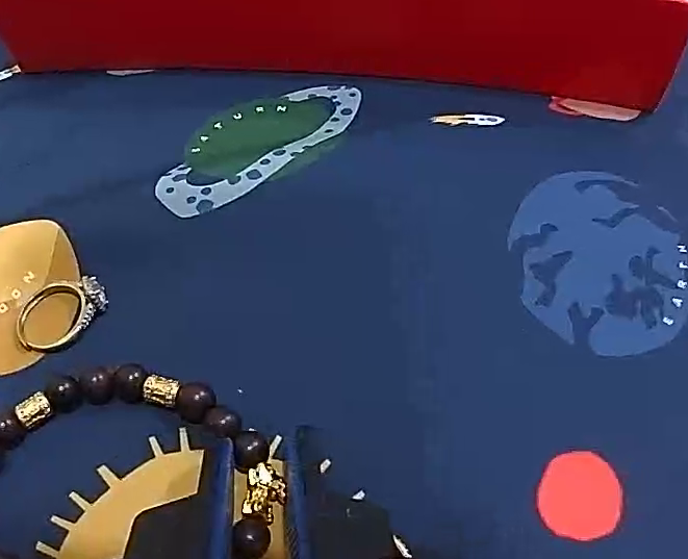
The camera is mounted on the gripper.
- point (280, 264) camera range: 15.7 centimeters
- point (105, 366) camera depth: 13.9 centimeters
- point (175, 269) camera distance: 15.7 centimeters
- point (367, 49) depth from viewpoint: 19.6 centimeters
